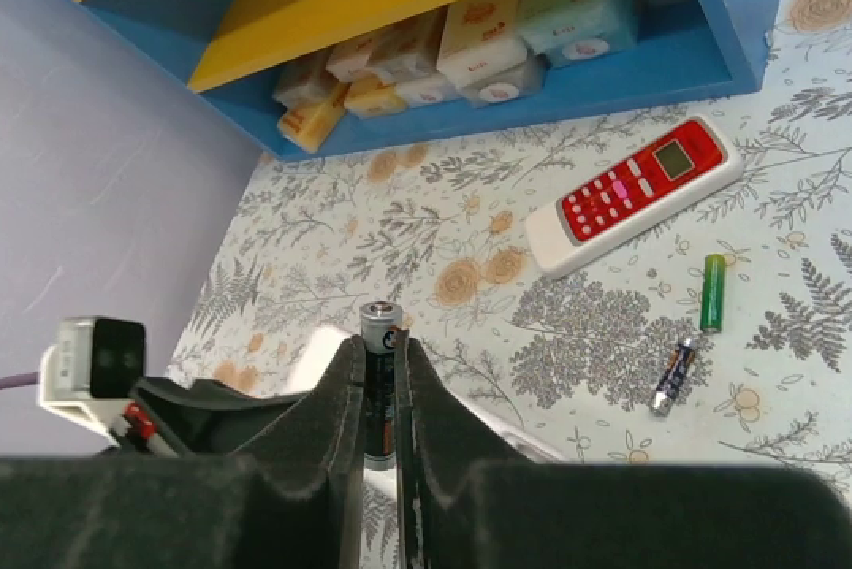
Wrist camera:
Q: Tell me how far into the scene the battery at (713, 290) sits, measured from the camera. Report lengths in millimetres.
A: approx. 328 mm
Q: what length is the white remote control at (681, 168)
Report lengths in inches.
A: approx. 5.1 in
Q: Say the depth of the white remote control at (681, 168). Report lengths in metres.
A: approx. 0.366 m
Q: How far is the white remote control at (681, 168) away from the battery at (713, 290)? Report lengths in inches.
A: approx. 3.2 in
